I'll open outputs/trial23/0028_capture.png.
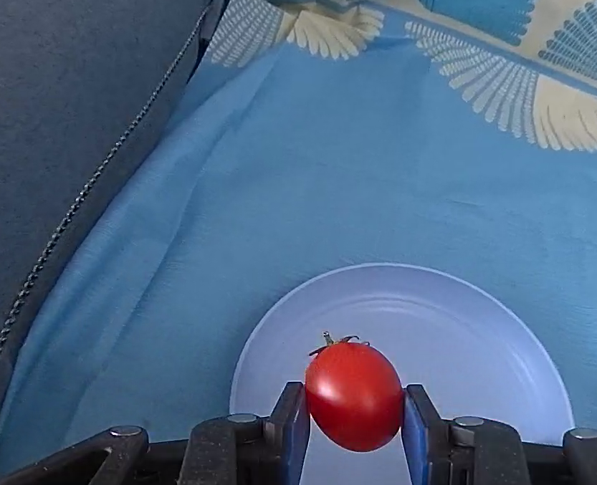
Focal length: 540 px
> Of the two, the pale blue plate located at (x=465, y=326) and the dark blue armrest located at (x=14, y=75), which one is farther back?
pale blue plate
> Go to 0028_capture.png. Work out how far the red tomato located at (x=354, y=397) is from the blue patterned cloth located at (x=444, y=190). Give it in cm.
29.9
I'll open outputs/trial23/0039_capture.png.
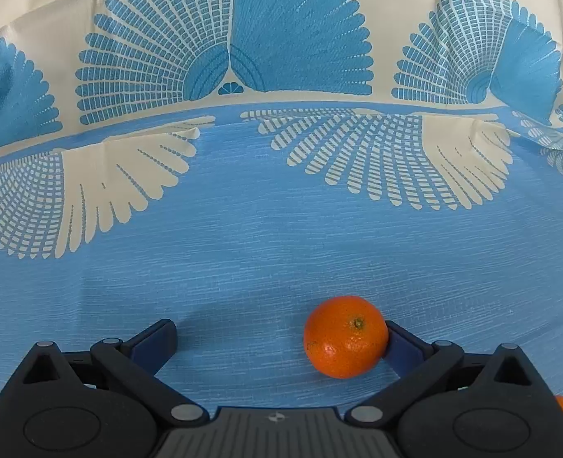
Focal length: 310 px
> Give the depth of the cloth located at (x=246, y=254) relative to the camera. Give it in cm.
17.0
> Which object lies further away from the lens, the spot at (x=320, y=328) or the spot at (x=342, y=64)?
spot at (x=342, y=64)
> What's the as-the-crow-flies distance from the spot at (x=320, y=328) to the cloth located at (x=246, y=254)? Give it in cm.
6.6
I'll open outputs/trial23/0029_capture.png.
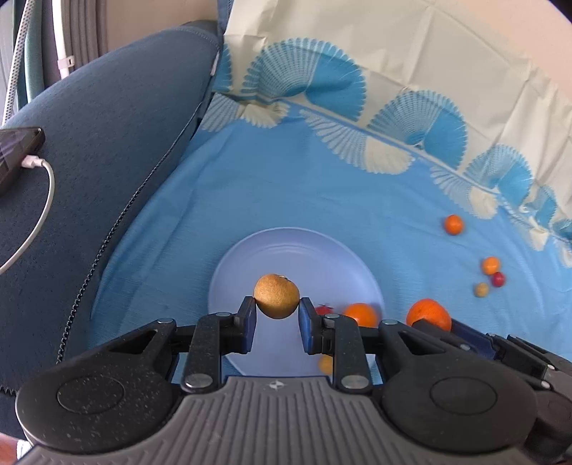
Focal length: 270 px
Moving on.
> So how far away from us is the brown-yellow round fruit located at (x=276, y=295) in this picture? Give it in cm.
13.4
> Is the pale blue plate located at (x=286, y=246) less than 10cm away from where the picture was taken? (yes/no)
No.
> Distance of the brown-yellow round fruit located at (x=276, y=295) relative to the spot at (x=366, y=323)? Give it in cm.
17.1
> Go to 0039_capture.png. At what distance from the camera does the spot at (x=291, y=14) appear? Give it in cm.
21.1
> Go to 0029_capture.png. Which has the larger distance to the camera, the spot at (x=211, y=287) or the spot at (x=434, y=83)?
spot at (x=434, y=83)
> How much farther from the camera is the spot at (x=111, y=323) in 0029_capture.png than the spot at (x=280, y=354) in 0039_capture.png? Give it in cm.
8.8
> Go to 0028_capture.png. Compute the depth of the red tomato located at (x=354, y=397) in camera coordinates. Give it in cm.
12.8
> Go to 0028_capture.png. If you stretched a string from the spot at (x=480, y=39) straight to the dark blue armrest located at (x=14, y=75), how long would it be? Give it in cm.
44.9
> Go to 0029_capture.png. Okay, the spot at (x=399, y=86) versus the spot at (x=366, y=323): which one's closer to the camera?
spot at (x=366, y=323)
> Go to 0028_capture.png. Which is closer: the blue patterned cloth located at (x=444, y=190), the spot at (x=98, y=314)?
spot at (x=98, y=314)
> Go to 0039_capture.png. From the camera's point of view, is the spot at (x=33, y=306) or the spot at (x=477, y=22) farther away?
spot at (x=477, y=22)
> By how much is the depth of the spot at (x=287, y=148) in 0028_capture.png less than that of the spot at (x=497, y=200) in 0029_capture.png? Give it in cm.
13.0
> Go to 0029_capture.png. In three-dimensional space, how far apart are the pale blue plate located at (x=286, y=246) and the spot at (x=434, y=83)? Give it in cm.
48.7
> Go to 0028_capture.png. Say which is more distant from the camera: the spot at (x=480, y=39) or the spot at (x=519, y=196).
spot at (x=480, y=39)
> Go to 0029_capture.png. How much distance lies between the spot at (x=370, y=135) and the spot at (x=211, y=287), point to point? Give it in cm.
46.0
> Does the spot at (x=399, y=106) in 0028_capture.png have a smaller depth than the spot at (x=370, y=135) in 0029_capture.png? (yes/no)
Yes.
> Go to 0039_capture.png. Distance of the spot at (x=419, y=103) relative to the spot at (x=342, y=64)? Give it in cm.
8.6
